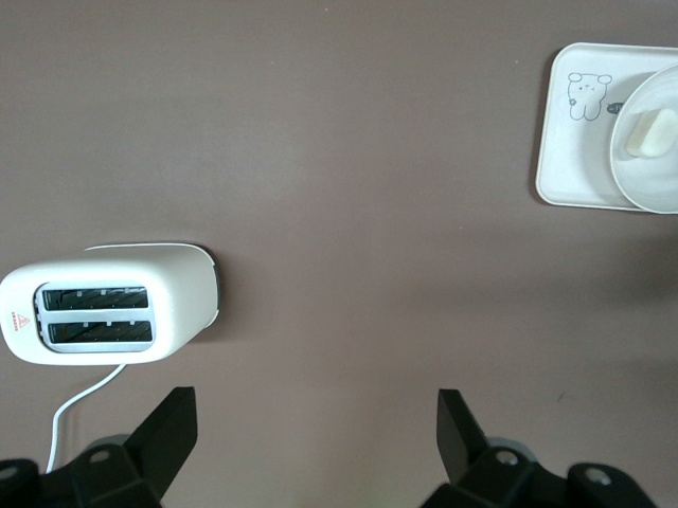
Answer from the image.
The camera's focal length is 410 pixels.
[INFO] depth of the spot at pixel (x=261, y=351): 0.655 meters
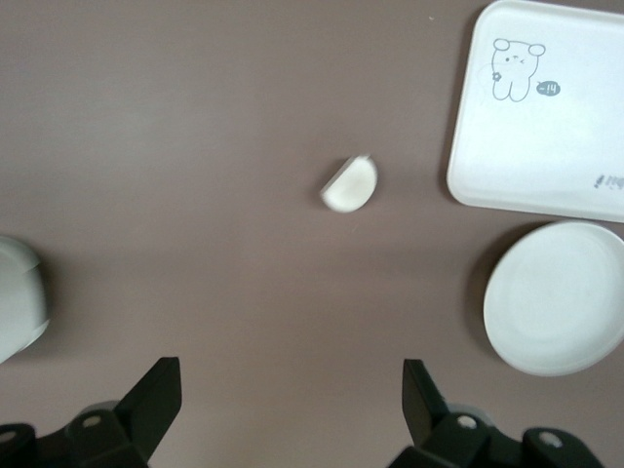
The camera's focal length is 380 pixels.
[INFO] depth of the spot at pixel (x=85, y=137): 0.415 meters
